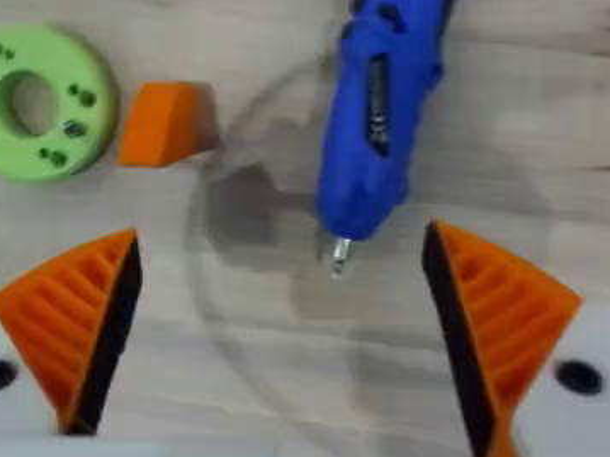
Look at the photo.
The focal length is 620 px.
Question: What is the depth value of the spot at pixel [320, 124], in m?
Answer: Its depth is about 0.35 meters.

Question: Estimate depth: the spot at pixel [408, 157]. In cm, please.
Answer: About 32 centimeters from the camera.

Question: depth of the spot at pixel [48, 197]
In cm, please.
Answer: About 36 centimeters.

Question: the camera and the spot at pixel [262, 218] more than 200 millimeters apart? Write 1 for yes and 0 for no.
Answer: 1

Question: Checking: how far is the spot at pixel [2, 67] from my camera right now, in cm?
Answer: Approximately 33 centimeters.

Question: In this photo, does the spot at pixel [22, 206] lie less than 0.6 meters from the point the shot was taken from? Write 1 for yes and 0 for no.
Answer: 1

